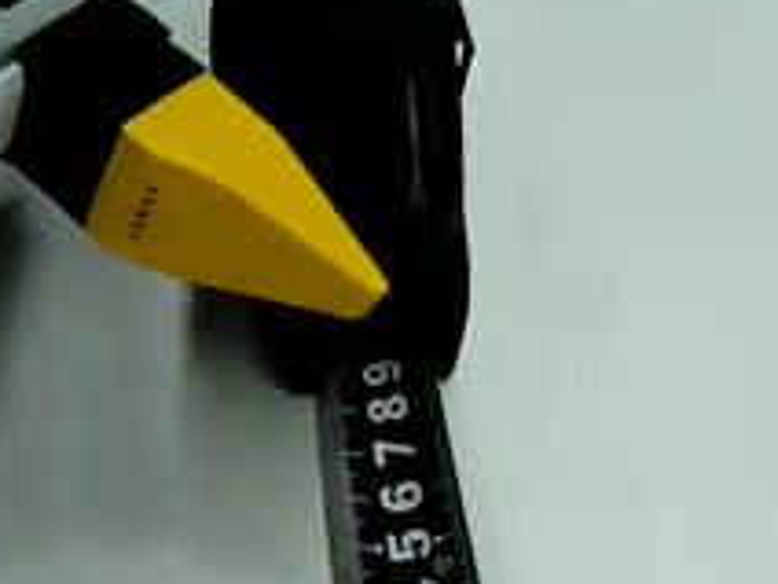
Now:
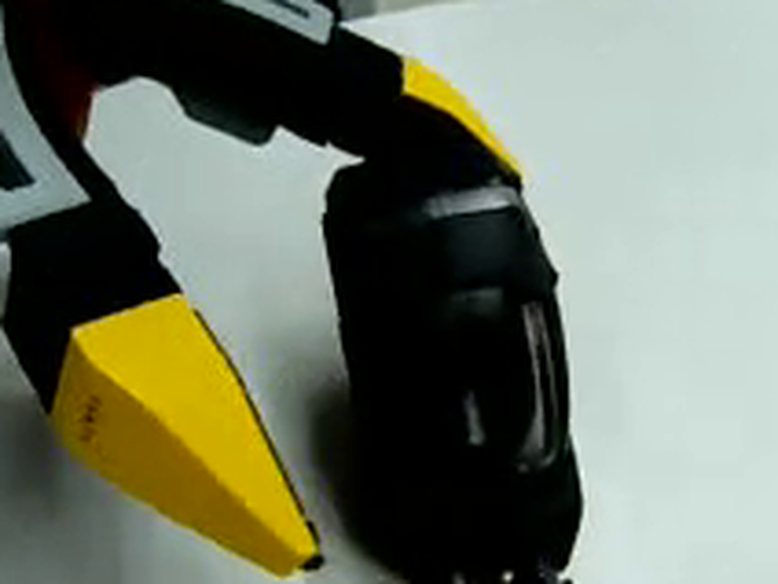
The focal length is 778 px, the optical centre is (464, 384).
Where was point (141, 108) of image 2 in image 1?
out of view
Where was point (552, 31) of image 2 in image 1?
out of view
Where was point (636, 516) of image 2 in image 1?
[535, 330]
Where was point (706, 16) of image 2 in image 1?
out of view
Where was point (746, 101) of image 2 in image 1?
out of view
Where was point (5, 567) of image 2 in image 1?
out of view
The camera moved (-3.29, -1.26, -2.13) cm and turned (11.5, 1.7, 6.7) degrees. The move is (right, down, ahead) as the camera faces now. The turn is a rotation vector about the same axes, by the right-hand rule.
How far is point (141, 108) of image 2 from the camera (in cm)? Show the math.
Same point in image 1: out of view, so can't triangulate
Depth by eye ≈ 43.3 cm
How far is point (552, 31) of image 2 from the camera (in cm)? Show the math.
Same point in image 1: out of view, so can't triangulate
Depth by eye ≈ 44.0 cm
